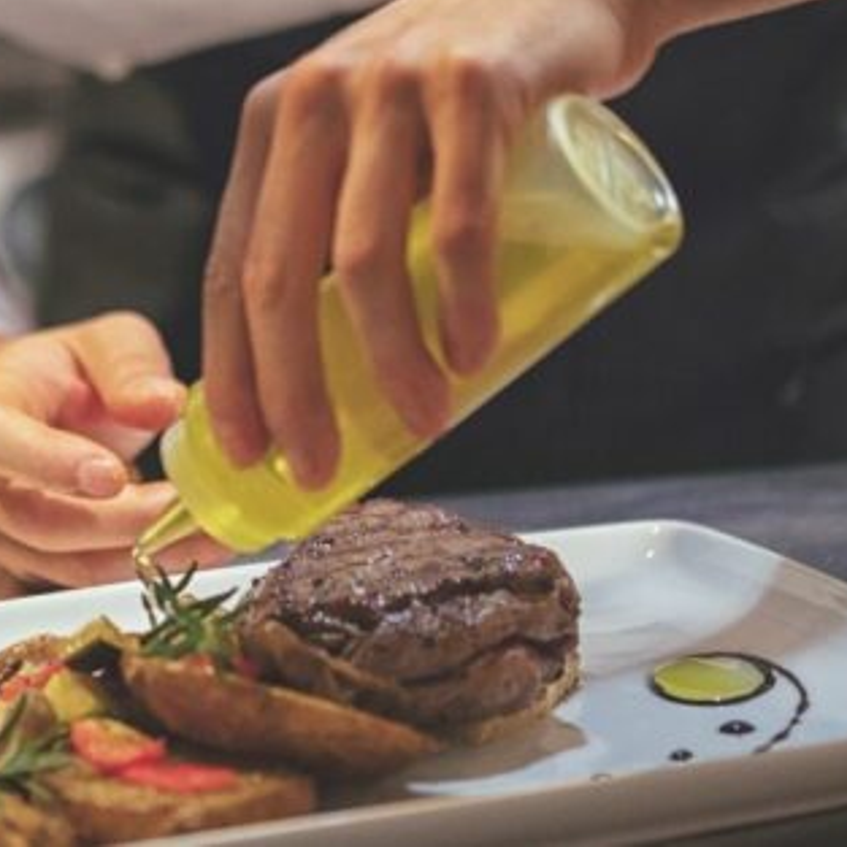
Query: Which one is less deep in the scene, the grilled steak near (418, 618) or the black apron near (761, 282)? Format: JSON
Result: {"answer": "grilled steak"}
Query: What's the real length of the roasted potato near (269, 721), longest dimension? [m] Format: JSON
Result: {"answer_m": 0.09}
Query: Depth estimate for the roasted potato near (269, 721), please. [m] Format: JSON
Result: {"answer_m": 1.24}
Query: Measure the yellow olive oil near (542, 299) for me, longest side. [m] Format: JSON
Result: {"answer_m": 0.18}
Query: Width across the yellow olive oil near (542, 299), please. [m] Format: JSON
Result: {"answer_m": 0.05}
